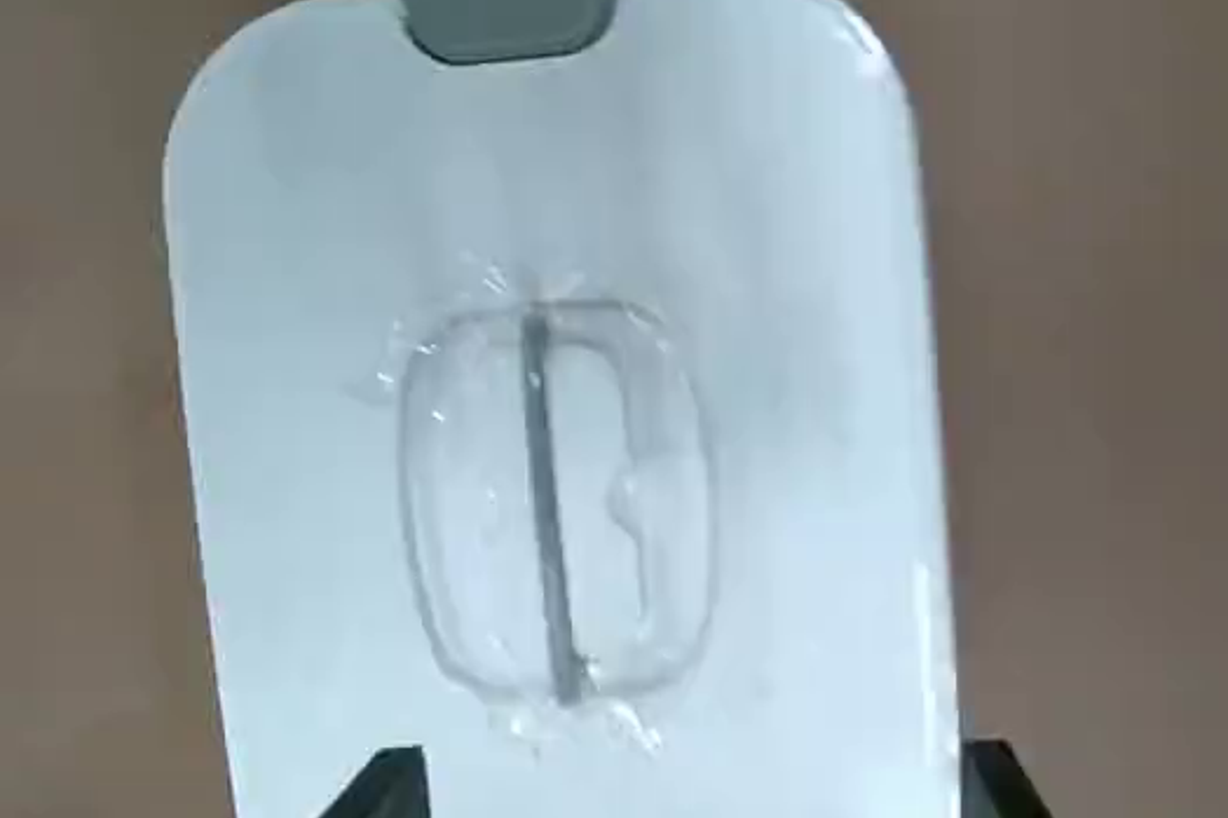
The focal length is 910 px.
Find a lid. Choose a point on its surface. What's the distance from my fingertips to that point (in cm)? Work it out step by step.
Where the fingertips would meet: at (703, 750), depth ≈ 15.6 cm
Lid: at (558, 392), depth ≈ 26.8 cm
Forward = object depth − fingertip depth = 26.8 − 15.6 = 11.2 cm
Right of the fingertips ≈ -4.9 cm
Down from the fingertips ≈ -6.7 cm
Straight-line distance = √(forward² + right² + down²) = √(11.2² + (-4.9)² + (-6.7)²) = 13.9 cm
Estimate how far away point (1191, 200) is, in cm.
26.9
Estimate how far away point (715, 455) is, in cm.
26.8
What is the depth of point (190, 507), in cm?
27.5
